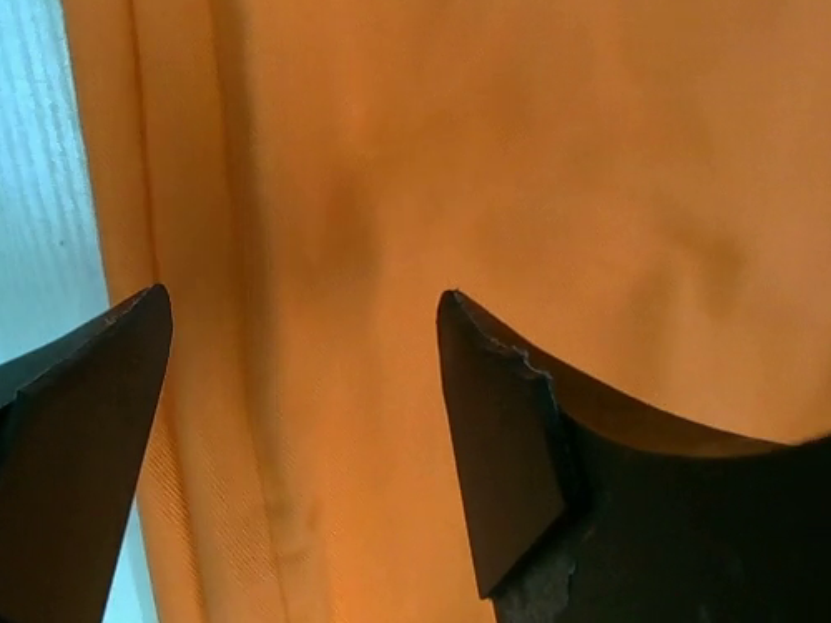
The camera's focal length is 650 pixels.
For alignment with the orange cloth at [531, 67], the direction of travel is right.
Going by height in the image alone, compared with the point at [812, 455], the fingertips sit higher.
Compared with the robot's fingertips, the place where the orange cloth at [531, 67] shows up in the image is higher.
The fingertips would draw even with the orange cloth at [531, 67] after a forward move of 8.0 centimeters.
